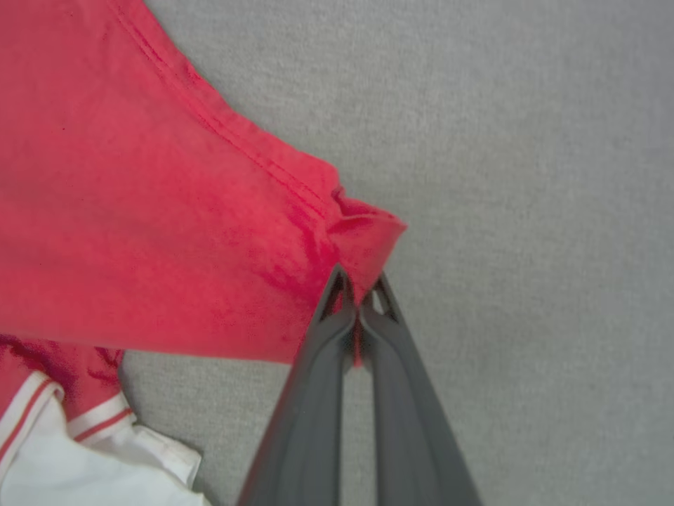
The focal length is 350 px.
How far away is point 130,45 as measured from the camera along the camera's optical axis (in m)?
0.20

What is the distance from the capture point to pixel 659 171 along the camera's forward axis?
211mm

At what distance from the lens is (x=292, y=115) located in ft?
0.65

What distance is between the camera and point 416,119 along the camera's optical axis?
0.20 m

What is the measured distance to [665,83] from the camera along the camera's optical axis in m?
0.22

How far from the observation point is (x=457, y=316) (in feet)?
0.64

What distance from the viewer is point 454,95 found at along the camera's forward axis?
0.20 m

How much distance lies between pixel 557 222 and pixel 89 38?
0.30 m

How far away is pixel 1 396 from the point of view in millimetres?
175

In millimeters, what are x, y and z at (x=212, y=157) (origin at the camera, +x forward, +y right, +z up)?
(191, -68, 53)

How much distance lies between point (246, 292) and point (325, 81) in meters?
0.13

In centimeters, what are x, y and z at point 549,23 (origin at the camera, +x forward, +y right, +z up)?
(21.4, 14.0, 15.1)

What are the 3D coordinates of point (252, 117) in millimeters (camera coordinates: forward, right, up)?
(196, -48, 77)

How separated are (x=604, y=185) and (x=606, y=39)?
0.10 m

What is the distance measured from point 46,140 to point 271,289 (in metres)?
0.15

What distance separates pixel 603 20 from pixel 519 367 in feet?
0.79

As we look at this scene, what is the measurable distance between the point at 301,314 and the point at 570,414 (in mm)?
172

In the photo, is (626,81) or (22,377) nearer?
(22,377)

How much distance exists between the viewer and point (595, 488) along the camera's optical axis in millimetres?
197
